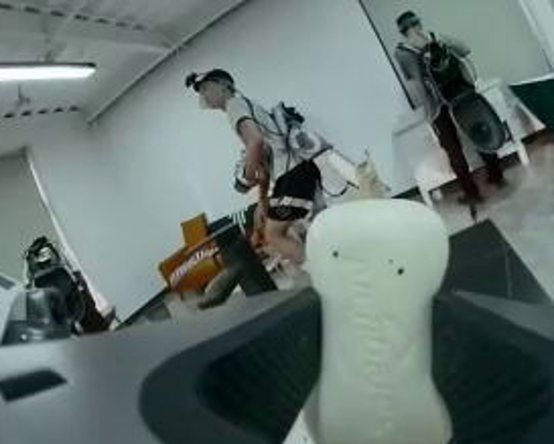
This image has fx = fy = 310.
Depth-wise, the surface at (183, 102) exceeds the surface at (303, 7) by 0.92 m.
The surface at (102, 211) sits 4.02 m from the camera.
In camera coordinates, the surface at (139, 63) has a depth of 3.30 m.
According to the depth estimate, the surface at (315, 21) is 2.48 m from the camera.
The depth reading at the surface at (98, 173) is 4.06 m.
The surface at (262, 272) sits 0.54 m from the camera.
